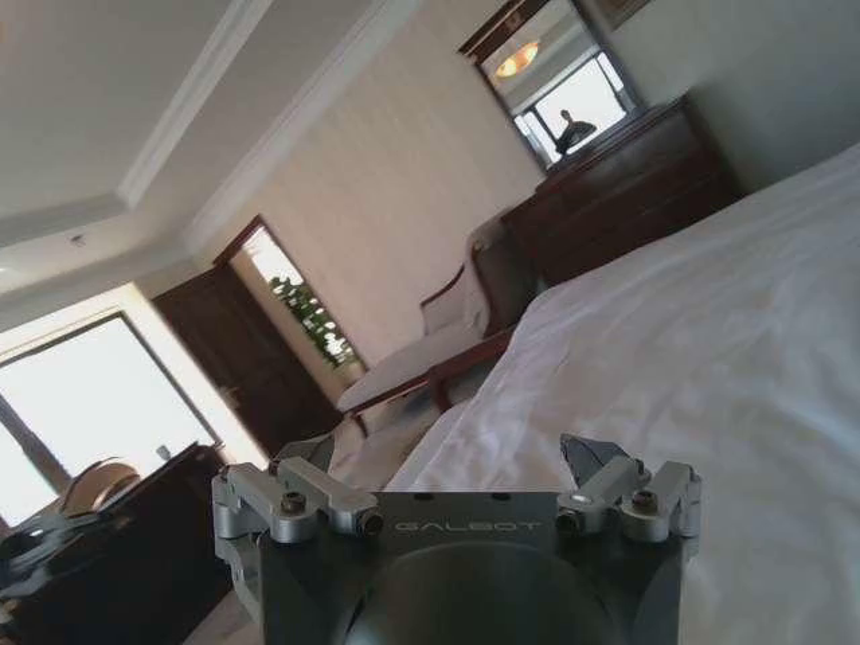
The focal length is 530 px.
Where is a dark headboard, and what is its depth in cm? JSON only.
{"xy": [655, 175], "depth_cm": 269.8}
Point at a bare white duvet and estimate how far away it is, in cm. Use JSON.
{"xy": [706, 350], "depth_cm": 73.2}
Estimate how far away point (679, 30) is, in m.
2.773
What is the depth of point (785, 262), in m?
0.808
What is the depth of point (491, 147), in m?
3.494
